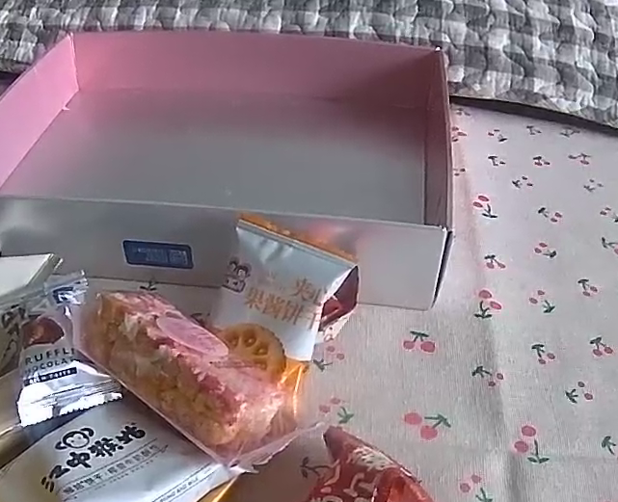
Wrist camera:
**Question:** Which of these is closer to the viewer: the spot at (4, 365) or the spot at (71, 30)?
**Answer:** spot at (4, 365)

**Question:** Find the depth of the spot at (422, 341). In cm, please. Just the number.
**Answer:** 31.0

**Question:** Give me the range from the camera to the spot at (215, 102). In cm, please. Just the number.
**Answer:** 47.3

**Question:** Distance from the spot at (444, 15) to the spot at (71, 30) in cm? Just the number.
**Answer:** 27.2

